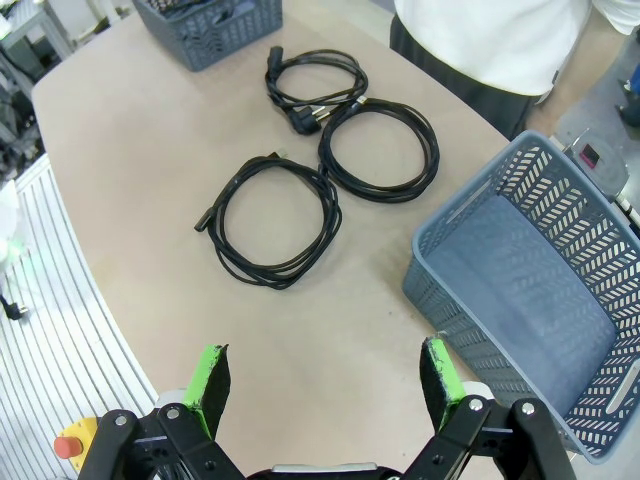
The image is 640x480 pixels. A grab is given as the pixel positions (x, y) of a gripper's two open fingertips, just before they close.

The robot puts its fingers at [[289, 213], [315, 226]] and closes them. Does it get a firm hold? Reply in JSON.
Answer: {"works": false, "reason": "misses"}

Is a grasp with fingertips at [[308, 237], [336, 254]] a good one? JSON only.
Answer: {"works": true}

